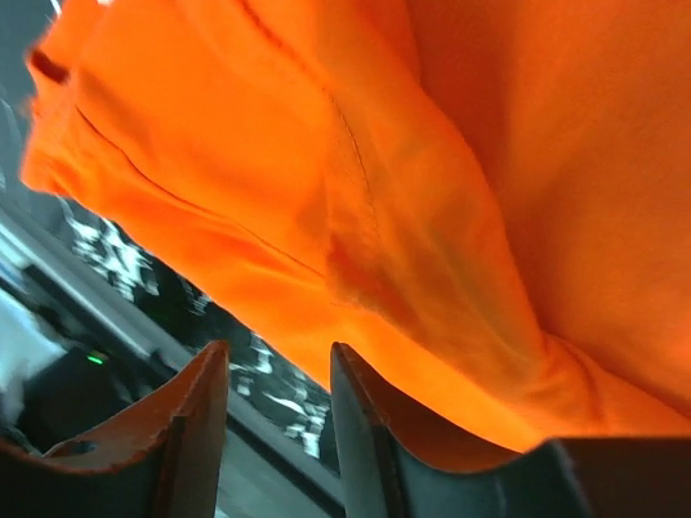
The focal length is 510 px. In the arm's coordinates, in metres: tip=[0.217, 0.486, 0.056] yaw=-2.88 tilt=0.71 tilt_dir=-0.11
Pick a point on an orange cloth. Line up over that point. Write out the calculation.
Orange cloth: pixel (500, 289)
Where the gripper would land: (353, 288)
Gap right in the image: about 0.050 m
Gap up in the image: about 0.033 m
Image right, in the arm's axes = (cos(yaw), sin(yaw)) = (cos(-2.88), sin(-2.88)) = (-0.966, -0.259)
Image up, in the arm's axes = (-sin(yaw), cos(yaw)) = (0.259, -0.966)
Move = gap right * image right + gap up * image up = 0.050 * (-0.966, -0.259) + 0.033 * (0.259, -0.966) = (-0.040, -0.045) m
Target = tip + move = (0.217, 0.486) + (-0.040, -0.045) = (0.177, 0.441) m
Distance to move = sqrt((-0.040)^2 + (-0.045)^2) = 0.060 m
Lined up before moving (within 0.02 m)? 0.060 >= 0.02, so no
